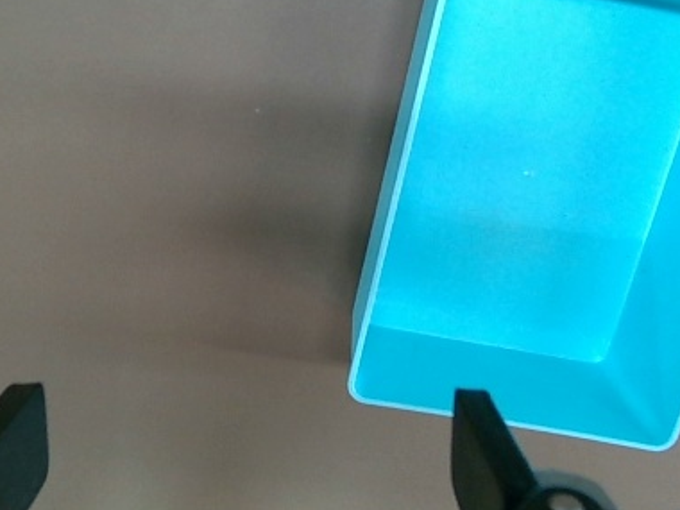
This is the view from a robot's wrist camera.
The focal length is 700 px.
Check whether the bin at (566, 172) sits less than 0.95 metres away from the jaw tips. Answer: Yep.
